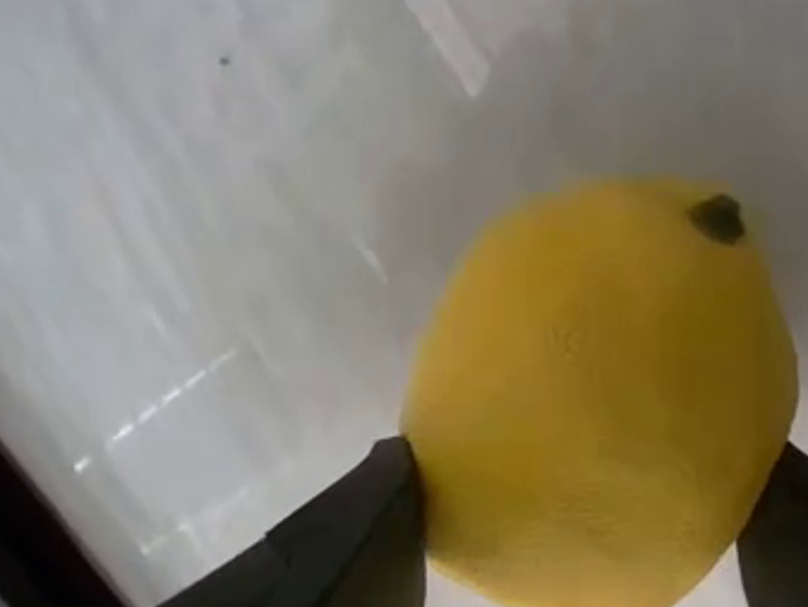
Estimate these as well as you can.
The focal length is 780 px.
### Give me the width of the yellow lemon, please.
~4.5 cm

